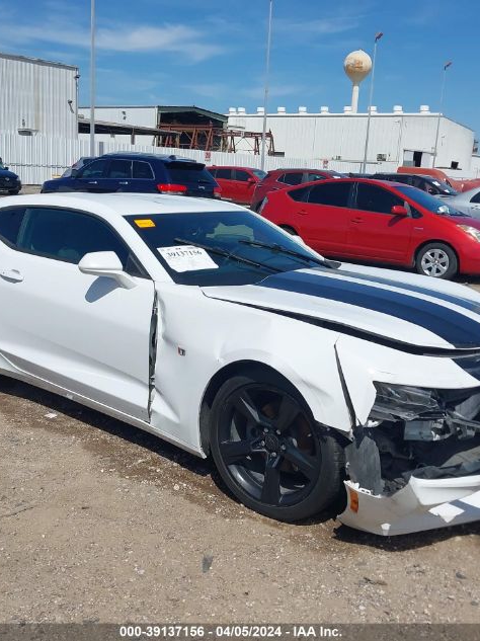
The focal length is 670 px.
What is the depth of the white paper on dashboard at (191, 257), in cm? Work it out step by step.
Edge pixels: (157, 248), (218, 266)
Real size ≈ 38.2 cm
Size in the image = √((218 − 157)² + (266 − 248)²) = 64 px
Distance from the camera = focal length × real size ÷ size in the image = 670 × 38.2 ÷ 64 = 399.9 cm
